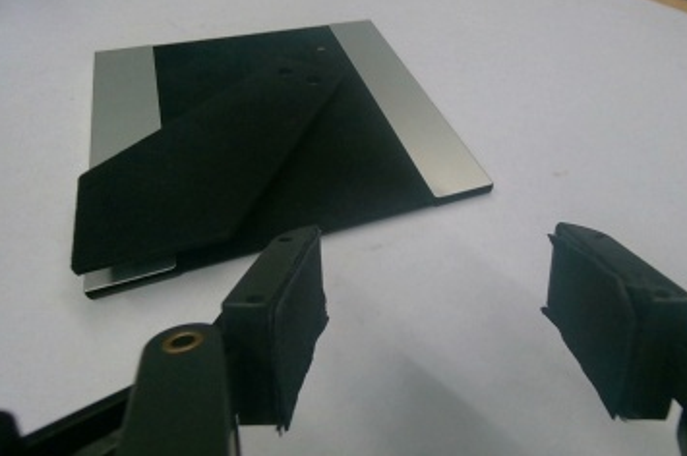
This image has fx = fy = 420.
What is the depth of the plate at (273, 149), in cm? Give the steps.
Real size: about 11.7 cm
Edges: (72, 253), (320, 111)
Size in pixels = sqrt((320 - 72)^2 + (253 - 111)^2) = 286 px
Distance = focal length * real size / size in pixels = 420 * 11.7 / 286 = 17.2 cm
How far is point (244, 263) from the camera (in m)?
0.154
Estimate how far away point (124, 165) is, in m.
0.167
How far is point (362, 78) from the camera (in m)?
0.238
